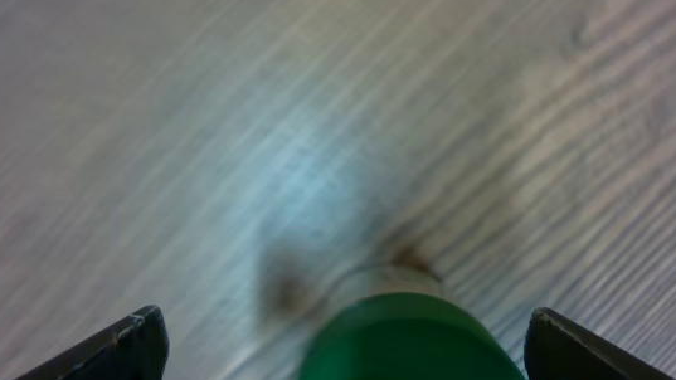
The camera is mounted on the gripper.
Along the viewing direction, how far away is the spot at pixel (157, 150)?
Roughly 19.5 cm.
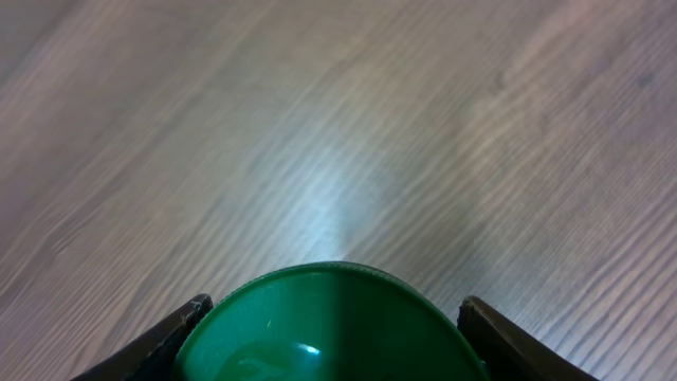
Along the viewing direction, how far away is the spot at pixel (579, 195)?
Roughly 29.3 cm.
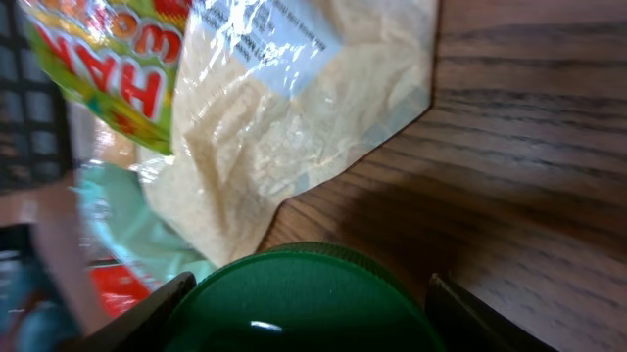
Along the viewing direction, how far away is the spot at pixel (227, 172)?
Roughly 14.9 cm.
